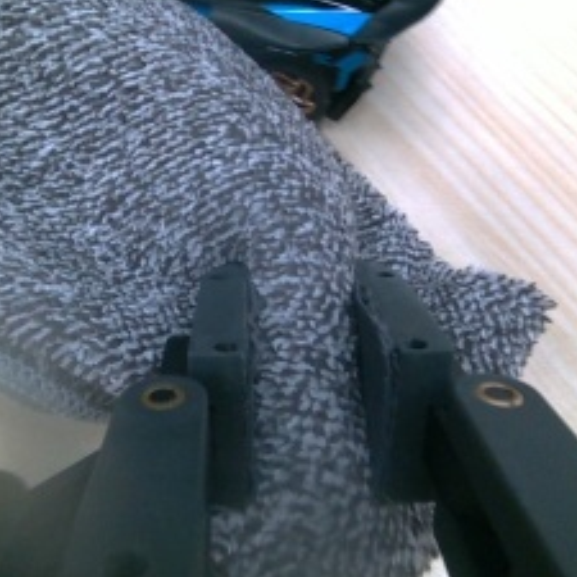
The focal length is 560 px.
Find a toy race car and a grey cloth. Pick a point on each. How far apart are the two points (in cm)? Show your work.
Toy race car: at (314, 19), depth ≈ 13.6 cm
Grey cloth: at (91, 160), depth ≈ 9.9 cm
Difference across the image ≈ 6.1 cm
Depth difference = 13.6 - 9.9 = 3.7 cm
Total distance = √(difference across the image² + depth difference²) = √(6.1² + 3.7²) = 7.1 cm
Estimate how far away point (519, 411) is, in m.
0.06
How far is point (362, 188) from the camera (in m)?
0.12
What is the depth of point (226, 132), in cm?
10.1
